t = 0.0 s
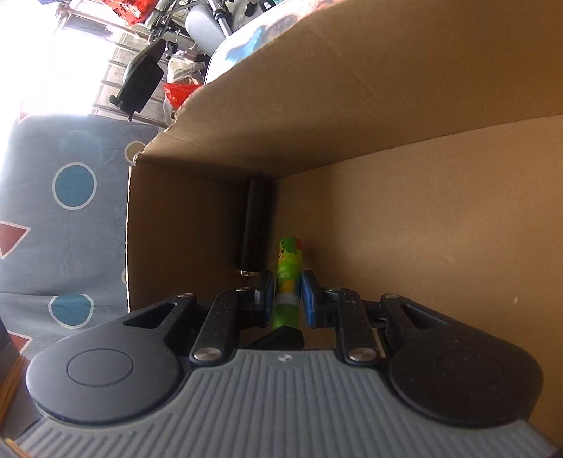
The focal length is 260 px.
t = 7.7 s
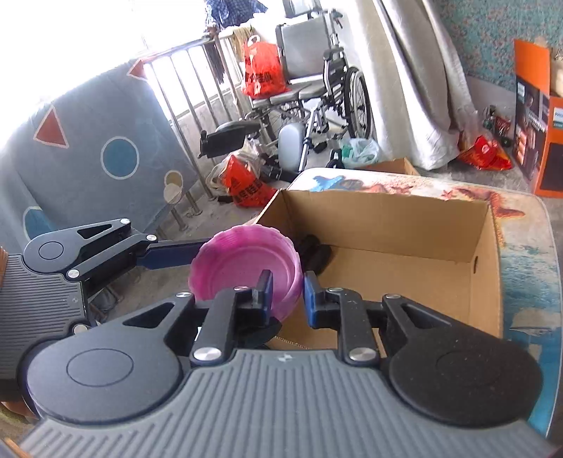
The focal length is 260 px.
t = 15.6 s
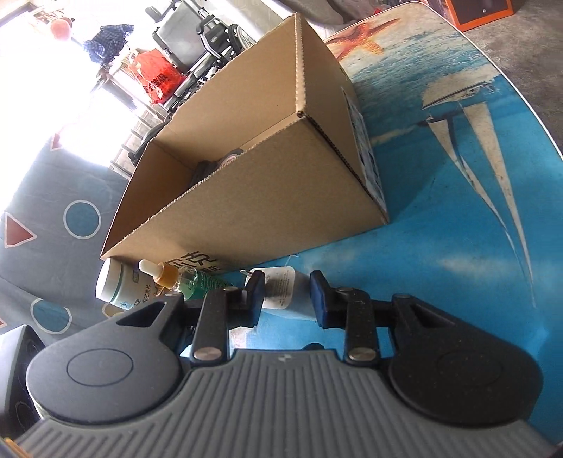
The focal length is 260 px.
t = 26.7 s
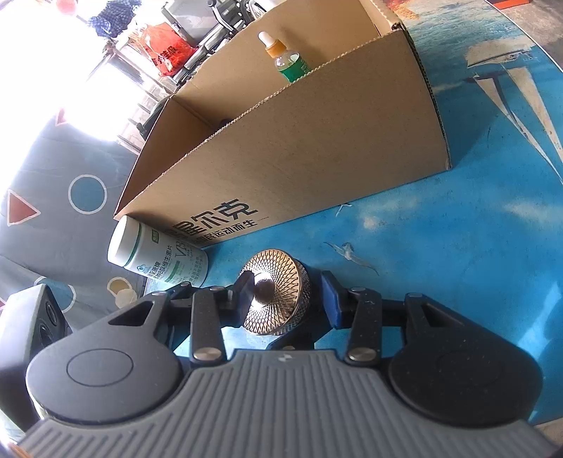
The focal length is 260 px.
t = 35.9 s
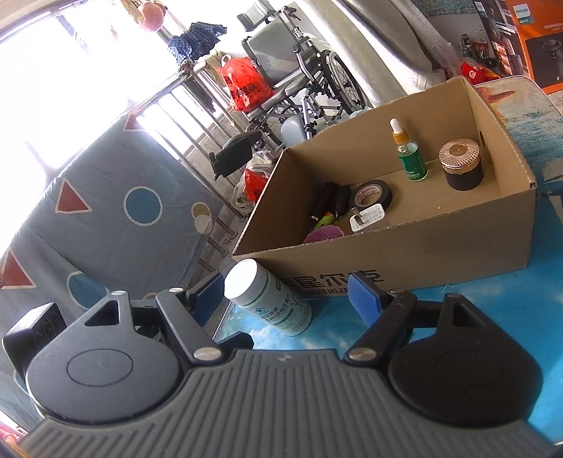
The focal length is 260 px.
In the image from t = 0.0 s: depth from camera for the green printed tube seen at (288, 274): 15 cm.
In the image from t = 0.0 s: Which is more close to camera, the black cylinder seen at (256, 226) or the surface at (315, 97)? The surface at (315, 97).
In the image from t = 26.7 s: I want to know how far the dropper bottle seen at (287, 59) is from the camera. 27 cm.
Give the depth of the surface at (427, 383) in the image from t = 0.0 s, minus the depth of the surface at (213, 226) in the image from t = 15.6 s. -15 cm.
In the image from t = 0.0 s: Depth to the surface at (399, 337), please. 7 cm.
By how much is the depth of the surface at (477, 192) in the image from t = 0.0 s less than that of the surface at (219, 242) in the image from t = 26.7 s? 17 cm.
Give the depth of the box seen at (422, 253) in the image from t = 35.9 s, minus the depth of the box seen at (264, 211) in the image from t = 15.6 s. 3 cm.
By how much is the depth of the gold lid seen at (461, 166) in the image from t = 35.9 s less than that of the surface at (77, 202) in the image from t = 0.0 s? 64 cm.
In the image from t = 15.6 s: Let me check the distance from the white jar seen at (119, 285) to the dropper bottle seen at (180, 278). 10 cm.
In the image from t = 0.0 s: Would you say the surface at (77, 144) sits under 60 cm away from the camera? Nope.
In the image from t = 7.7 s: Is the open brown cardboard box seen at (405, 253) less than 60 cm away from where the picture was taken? Yep.
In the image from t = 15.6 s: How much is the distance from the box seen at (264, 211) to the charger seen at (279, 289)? 5 cm.
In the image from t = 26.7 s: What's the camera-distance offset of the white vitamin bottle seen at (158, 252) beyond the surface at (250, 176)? 7 cm.
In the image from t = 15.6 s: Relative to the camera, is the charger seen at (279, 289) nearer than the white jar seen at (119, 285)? Yep.
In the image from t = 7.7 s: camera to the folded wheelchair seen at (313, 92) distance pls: 121 cm.
